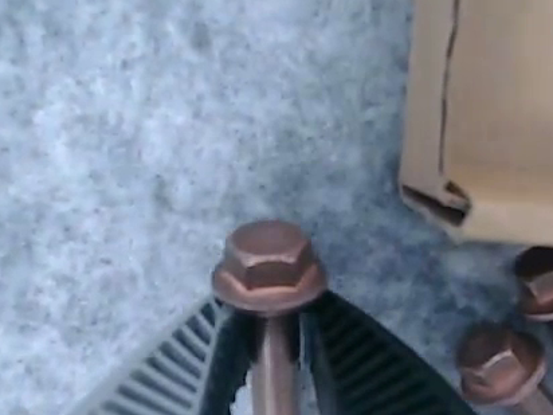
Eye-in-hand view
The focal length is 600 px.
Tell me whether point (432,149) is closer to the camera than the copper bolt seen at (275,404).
Yes
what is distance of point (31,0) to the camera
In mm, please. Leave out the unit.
122
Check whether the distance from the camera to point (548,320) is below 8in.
Yes
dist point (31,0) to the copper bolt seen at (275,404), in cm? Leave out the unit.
9.1
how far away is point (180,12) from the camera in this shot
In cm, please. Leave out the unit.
12.3
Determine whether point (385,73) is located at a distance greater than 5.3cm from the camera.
Yes
